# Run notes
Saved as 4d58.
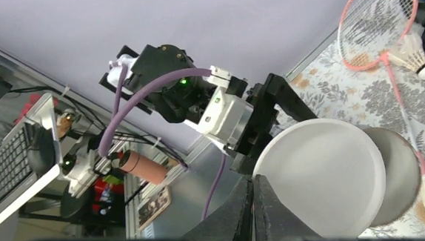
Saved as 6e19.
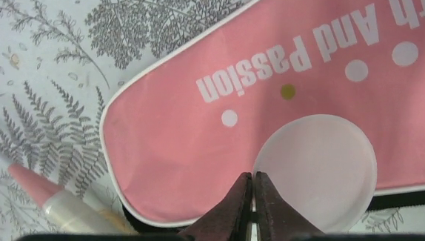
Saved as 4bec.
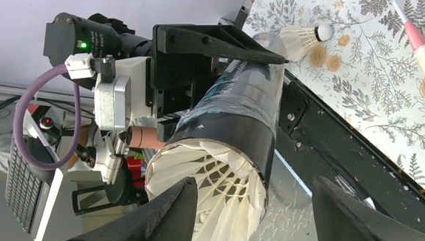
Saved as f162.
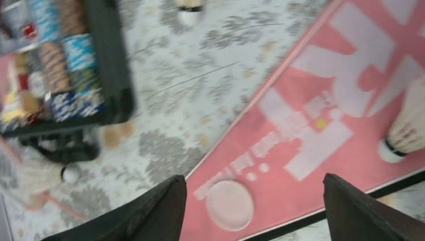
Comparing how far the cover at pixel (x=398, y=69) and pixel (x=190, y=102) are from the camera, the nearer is the cover at pixel (x=398, y=69).
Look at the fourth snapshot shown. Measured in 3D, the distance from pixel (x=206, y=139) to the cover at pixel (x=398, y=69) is 0.247m.
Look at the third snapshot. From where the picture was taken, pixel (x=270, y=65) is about 0.326m away.
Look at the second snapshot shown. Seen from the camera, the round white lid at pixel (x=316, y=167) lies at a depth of 0.147m.
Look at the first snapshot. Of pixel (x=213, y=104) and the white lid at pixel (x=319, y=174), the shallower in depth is the white lid at pixel (x=319, y=174).
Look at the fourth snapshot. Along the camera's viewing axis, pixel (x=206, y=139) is 0.435m out.
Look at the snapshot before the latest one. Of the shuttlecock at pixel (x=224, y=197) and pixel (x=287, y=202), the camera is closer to the shuttlecock at pixel (x=224, y=197).
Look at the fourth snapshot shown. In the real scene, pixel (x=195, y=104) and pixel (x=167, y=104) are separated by 0.048m, point to point.
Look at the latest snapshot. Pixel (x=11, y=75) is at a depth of 0.527m.
